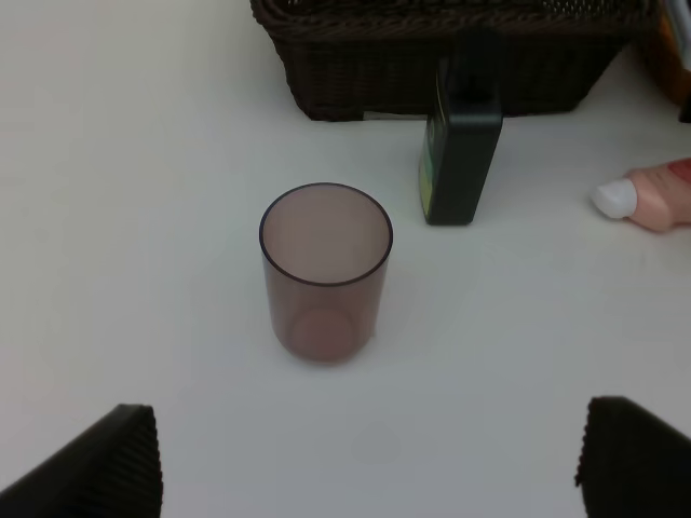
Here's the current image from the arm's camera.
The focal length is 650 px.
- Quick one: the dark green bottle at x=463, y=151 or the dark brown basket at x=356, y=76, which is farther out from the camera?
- The dark brown basket.
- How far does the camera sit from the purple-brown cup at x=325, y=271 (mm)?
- 414 mm.
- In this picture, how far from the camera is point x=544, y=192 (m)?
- 0.543 m.
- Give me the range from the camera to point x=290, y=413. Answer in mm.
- 407 mm.
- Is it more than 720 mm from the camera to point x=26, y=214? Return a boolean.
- False
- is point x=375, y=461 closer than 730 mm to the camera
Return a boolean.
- True
